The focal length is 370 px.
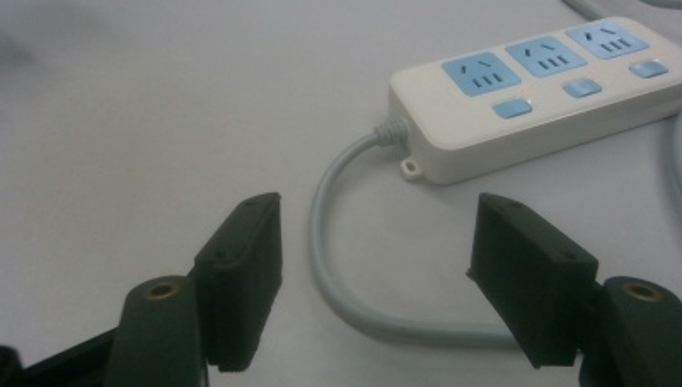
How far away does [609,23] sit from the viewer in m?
0.229

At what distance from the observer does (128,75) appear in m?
0.288

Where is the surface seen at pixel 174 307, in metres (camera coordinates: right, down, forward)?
(-0.028, 0.019, 0.062)

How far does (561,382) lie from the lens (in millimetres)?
137

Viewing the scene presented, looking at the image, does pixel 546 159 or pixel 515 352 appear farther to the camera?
pixel 546 159

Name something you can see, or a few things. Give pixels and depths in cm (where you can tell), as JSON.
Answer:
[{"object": "strip", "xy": [537, 92], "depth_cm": 19.5}, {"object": "cable", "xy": [317, 248]}]

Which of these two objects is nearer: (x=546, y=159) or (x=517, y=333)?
(x=517, y=333)

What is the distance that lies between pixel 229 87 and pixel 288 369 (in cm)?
20.0

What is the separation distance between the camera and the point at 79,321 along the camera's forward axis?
6.66 inches

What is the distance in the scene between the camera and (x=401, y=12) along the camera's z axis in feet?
1.035

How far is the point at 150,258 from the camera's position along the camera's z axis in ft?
0.614

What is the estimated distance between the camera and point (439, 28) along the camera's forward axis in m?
0.296

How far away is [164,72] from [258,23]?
9.2 cm

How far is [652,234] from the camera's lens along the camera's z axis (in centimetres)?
17.1

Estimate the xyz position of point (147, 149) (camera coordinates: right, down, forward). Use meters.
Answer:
(-0.123, -0.028, 0.236)

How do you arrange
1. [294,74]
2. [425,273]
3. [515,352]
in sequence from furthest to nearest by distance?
1. [294,74]
2. [425,273]
3. [515,352]

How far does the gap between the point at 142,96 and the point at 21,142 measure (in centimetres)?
8.1

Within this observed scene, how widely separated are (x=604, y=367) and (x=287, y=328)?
0.122 m
